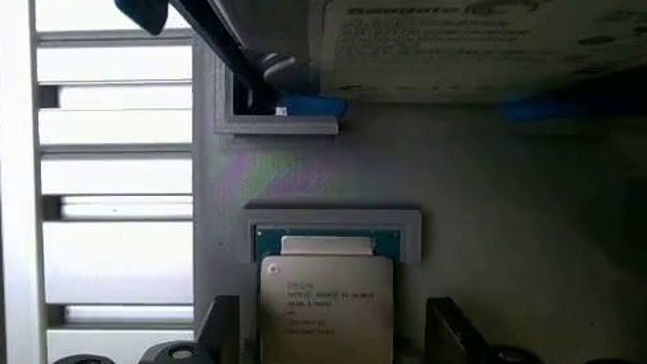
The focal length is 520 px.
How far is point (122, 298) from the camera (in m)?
0.189
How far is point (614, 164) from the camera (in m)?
0.170
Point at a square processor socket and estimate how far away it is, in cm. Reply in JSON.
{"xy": [326, 305], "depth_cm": 16.2}
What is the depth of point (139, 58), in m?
0.184
